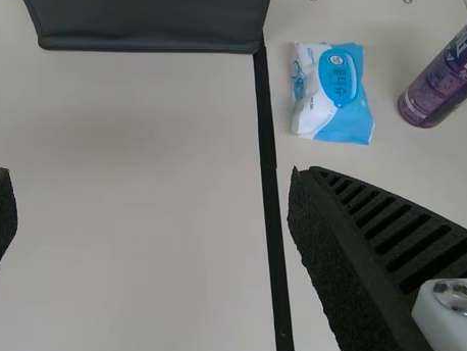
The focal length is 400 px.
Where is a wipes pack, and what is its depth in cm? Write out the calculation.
Location: (330, 107)
Opposite edges: (332, 45), (332, 141)
Span in the image = 141 − 45 = 96 px
Real span ≈ 11.8 cm
Depth = focal length × real span / span in the image = 400 × 11.8 / 96 = 49.2 cm
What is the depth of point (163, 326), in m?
0.40
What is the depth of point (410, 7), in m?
0.59
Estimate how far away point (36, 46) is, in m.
0.55
